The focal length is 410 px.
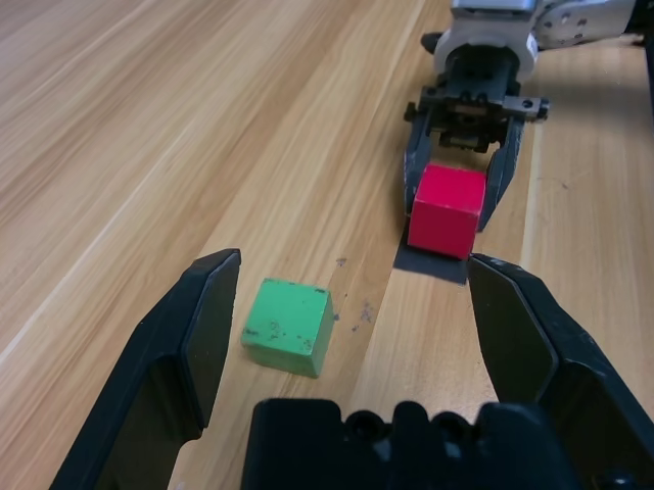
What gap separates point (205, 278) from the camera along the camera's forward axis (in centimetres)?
9.5

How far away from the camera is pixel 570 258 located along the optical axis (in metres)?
0.26

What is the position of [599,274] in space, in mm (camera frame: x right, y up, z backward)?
(174, -17, -256)

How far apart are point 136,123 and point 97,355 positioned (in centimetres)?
24.8

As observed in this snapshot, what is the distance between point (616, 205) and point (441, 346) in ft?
0.56

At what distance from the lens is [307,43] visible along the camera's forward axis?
0.46 m

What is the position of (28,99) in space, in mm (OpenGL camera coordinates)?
(-335, 167, -447)

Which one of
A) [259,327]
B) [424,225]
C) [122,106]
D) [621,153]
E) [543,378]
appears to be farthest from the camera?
[122,106]

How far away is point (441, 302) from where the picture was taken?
25.5cm

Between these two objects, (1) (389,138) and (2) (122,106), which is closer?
(1) (389,138)

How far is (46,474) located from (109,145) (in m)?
0.28

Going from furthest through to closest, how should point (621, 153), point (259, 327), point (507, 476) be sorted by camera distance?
point (621, 153)
point (259, 327)
point (507, 476)

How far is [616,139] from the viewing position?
0.32 metres

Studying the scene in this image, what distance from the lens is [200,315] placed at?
0.280 feet

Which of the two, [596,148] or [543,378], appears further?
[596,148]

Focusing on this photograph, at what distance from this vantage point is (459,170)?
10.23 inches

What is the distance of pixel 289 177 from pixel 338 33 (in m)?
0.24

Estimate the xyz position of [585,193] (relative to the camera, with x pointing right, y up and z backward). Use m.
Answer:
(0.190, 0.040, -0.295)

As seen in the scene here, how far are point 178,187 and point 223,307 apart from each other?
0.27m

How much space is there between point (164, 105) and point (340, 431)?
17.02 inches

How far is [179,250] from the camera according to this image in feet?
0.98

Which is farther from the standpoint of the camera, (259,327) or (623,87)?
(623,87)

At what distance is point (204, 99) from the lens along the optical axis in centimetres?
41.5
